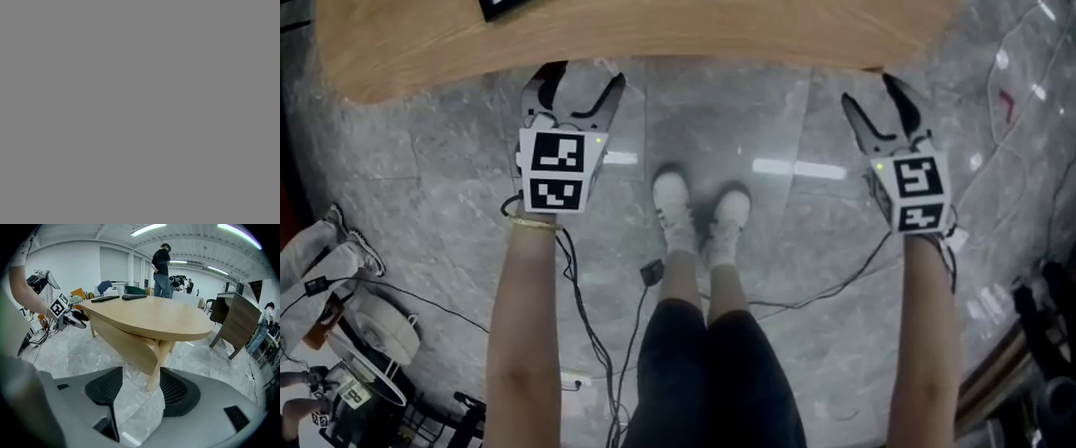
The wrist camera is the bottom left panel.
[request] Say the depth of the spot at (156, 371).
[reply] 23.3 centimeters
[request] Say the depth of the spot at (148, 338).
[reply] 10.3 centimeters
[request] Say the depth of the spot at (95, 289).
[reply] 195.7 centimeters
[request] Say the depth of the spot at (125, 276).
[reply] 278.2 centimeters
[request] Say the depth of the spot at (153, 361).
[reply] 10.7 centimeters
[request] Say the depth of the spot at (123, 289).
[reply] 235.9 centimeters
